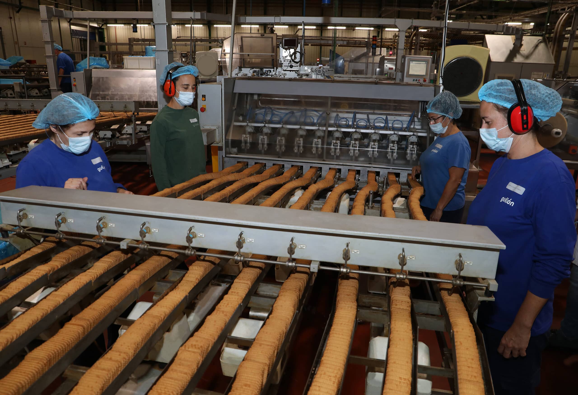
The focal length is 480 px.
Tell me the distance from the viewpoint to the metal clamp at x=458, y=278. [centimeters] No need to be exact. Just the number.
138

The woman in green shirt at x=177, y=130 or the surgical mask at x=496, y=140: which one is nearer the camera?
surgical mask

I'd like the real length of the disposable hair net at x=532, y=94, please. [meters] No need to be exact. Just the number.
0.27

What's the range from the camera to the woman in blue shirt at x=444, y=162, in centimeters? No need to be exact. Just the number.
265

